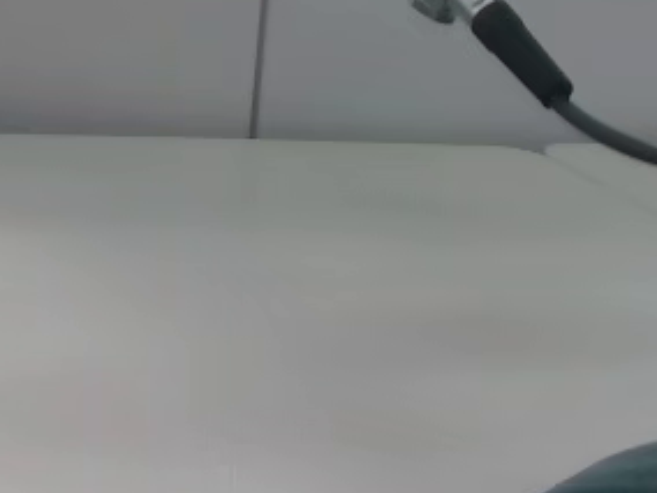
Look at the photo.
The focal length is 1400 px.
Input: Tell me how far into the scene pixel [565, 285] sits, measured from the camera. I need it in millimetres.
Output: 651mm
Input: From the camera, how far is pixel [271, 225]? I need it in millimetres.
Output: 690mm
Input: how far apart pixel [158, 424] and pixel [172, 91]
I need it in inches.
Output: 14.9in
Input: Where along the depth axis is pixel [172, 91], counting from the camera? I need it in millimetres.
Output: 815mm
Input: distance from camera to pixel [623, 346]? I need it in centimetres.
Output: 58.6cm
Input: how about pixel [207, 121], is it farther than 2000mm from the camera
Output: no
